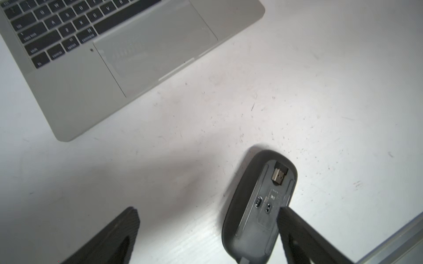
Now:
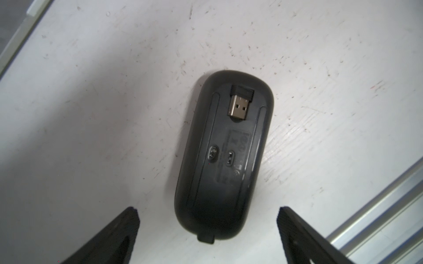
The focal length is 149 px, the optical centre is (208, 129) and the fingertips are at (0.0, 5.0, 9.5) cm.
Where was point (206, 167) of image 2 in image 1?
[253, 210]
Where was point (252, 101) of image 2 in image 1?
[286, 175]
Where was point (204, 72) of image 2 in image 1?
[253, 144]
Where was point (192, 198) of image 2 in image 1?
[240, 229]
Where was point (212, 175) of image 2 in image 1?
[256, 216]
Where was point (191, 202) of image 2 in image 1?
[239, 231]
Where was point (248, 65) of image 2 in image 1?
[281, 148]
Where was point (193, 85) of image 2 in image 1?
[245, 150]
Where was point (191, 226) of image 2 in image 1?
[233, 251]
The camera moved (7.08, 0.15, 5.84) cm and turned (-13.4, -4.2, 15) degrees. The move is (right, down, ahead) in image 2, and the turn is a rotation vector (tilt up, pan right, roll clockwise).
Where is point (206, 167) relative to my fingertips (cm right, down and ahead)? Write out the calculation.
Same point in image 1: (253, 210)
Lens distortion: small
Corrected for the turn = (253, 210) rotated by (13.4, 4.2, -15) degrees = (275, 157)
Shift in x = 275 - 206 = 69 px
Pixels from centre = 275 - 208 = 67 px
Depth = (focal length * move right - pixels from centre * move ahead) / shift = (149 * 7.08 - 67 * 5.84) / 69 = (1054.92 - 391.28) / 69 = 663.64 / 69 = 9.6 cm
Right of the camera = (x - centre x) * depth / focal length = (206 - 208) * 9.6 / 149 = -0.1 cm
Down from the camera = (y - centre y) * depth / focal length = (167 - 129) * 9.6 / 149 = 2.4 cm
Offset = (right, down, depth) - fingertips = (-0.1, 2.4, 9.6) - (0.0, 5.0, 9.5) = (-0.1, -2.6, 0.1) cm
Between the fingers? no
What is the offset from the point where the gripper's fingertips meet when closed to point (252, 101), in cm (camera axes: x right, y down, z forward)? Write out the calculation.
Same point in image 1: (286, 175)
Lens distortion: small
Corrected for the turn = (286, 175) rotated by (13.4, 4.2, -15) degrees = (303, 117)
Shift in x = 303 - 252 = 51 px
Pixels from centre = 303 - 208 = 95 px
Depth = (focal length * move right - pixels from centre * move ahead) / shift = (149 * 7.08 - 95 * 5.84) / 51 = (1054.92 - 554.8) / 51 = 500.12 / 51 = 9.8 cm
Right of the camera = (x - centre x) * depth / focal length = (252 - 208) * 9.8 / 149 = 2.9 cm
Down from the camera = (y - centre y) * depth / focal length = (101 - 129) * 9.8 / 149 = -1.8 cm
Offset = (right, down, depth) - fingertips = (2.9, -1.8, 9.8) - (0.0, 5.0, 9.5) = (2.9, -6.8, 0.3) cm
Between the fingers? no
